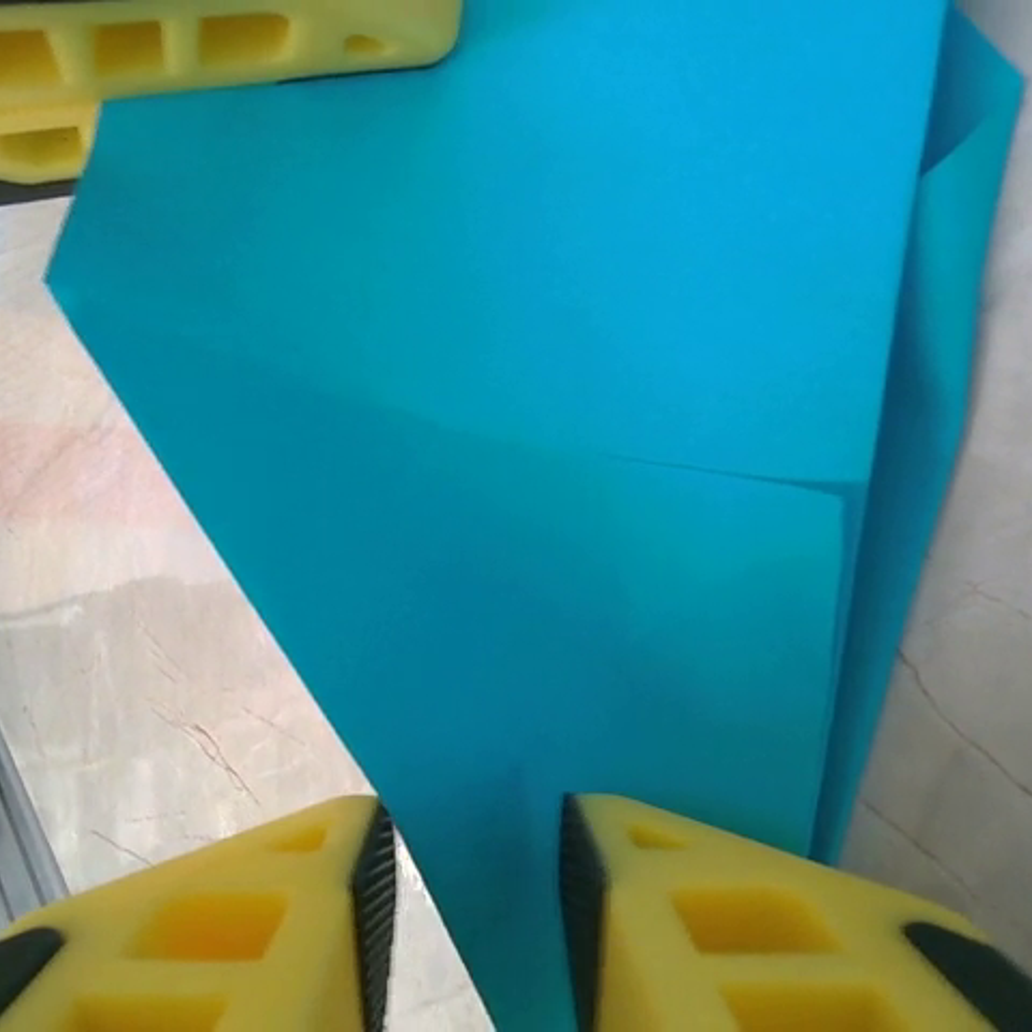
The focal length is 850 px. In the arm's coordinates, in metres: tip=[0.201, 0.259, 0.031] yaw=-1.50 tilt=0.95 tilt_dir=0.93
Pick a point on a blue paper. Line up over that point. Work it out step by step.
Blue paper: pixel (495, 345)
Spot straight below the gripper: (523, 825)
Offset right in the image ≈ 0.002 m
Offset up in the image ≈ 0.056 m
Image right, in the arm's axes = (cos(yaw), sin(yaw)) = (cos(-1.50), sin(-1.50)) = (0.071, -0.997)
Image up, in the arm's axes = (-sin(yaw), cos(yaw)) = (0.997, 0.071)
Move = offset right × image right + offset up × image up = 0.002 × (0.071, -0.997) + 0.056 × (0.997, 0.071) = (0.056, 0.002) m
Goal = tip + move = (0.201, 0.259) + (0.056, 0.002) = (0.257, 0.261) m
Distance to move = √(0.056² + 0.002²) = 0.056 m
Already lined up (within 0.02 m)? 0.056 ≥ 0.02, so no
